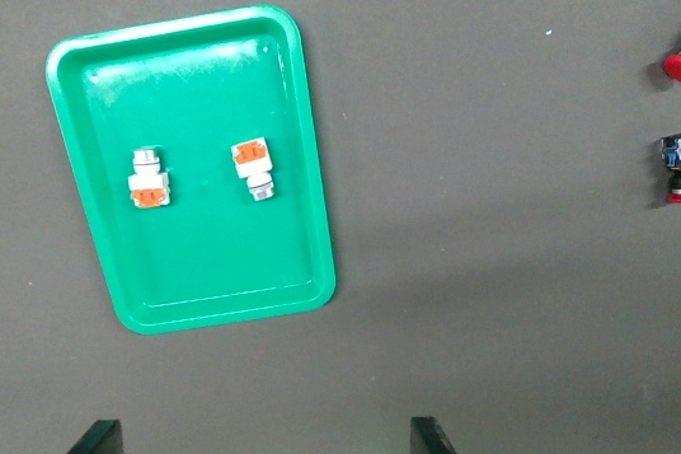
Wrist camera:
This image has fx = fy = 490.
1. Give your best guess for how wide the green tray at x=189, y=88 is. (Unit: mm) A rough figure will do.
262
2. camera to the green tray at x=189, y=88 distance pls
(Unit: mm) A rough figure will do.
531
